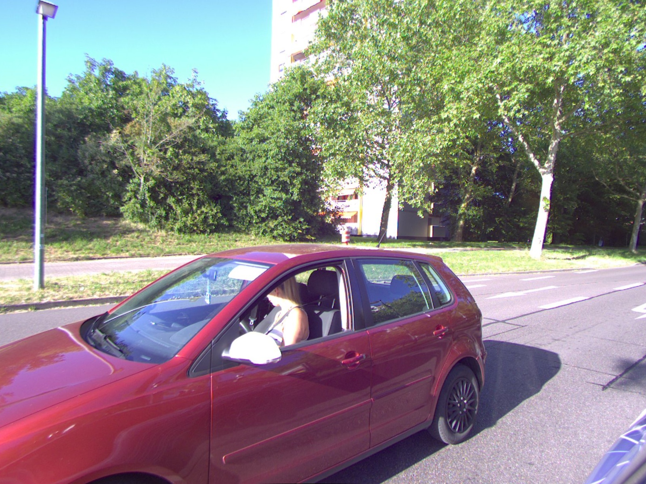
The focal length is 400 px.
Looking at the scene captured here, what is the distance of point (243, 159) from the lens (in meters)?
22.7

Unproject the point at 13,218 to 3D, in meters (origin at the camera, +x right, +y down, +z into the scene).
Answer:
(-13.13, -0.95, 16.62)

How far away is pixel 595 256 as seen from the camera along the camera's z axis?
87.5 feet

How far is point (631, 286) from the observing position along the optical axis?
43.8ft

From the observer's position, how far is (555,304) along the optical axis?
31.3 feet

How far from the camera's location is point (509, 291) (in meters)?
11.7

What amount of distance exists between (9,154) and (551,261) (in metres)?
26.5

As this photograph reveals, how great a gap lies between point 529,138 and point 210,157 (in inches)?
706

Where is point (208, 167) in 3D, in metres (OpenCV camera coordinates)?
(-6.11, -3.79, 21.09)

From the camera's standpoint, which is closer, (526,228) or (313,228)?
(313,228)

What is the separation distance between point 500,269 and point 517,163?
29390mm

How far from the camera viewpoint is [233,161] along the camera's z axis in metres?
22.1

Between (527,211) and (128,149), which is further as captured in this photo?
(527,211)

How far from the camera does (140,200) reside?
1897 cm

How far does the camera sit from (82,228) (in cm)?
1708

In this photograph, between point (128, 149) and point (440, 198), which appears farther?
point (440, 198)

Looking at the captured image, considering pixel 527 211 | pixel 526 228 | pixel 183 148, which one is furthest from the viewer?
pixel 527 211

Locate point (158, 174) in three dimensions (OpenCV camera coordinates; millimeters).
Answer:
(-7960, -3159, 19016)

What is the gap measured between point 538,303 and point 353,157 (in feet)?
47.7

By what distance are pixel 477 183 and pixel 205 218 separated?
97.6 ft

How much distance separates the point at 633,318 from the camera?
8.00m

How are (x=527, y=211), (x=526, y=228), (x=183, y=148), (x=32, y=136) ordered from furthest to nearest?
(x=527, y=211) > (x=526, y=228) > (x=183, y=148) > (x=32, y=136)

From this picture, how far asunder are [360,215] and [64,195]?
3455cm
